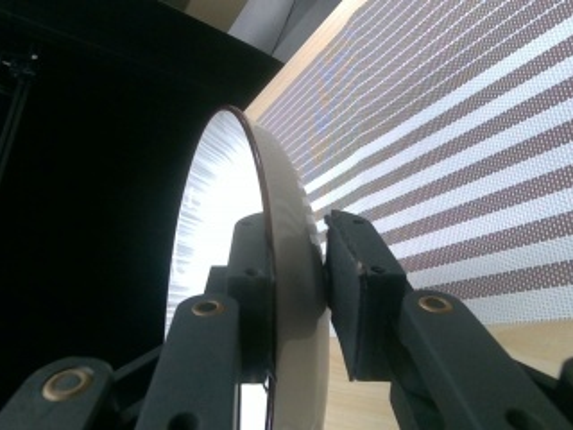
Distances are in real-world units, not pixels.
Checking: how far is the spot at pixel [436, 280] from the spot at pixel [59, 233]?

Straight line: 131.1 cm.

how far is it the spot at pixel [22, 258] to the spot at pixel [566, 110]

That's roughly 137.6 cm.

Is the distance from the camera to the spot at pixel [436, 280] smaller than the distance from the camera to the spot at pixel [317, 180]?

Yes.

